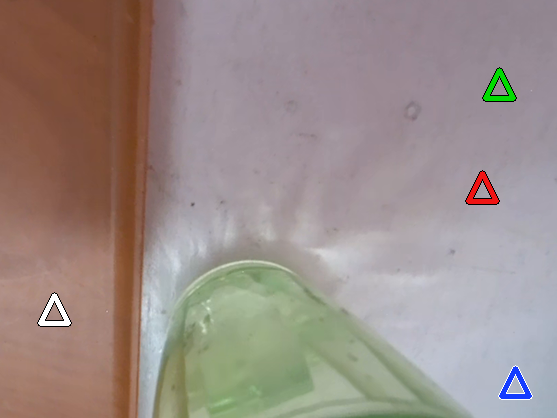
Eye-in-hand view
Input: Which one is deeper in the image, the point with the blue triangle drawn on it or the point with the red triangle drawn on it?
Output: The point with the blue triangle drawn on it.
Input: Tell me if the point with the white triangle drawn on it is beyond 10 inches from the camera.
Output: No.
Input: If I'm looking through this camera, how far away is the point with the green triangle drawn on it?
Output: 6.0 inches.
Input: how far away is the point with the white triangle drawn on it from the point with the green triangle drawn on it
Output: 5.6 inches.
